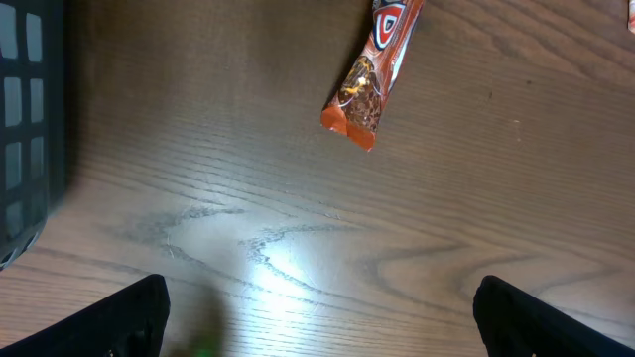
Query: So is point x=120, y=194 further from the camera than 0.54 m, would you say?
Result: No
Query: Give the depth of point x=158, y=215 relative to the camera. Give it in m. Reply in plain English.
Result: Measured from the camera, point x=158, y=215 is 0.27 m away.
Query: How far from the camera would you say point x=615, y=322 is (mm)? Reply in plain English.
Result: The distance from the camera to point x=615, y=322 is 383 mm.
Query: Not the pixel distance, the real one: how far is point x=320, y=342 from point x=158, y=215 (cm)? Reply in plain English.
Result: The estimated distance from point x=158, y=215 to point x=320, y=342 is 20 cm.
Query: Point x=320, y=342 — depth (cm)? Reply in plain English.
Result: Point x=320, y=342 sits 33 cm from the camera.
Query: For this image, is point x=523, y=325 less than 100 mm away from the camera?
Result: Yes
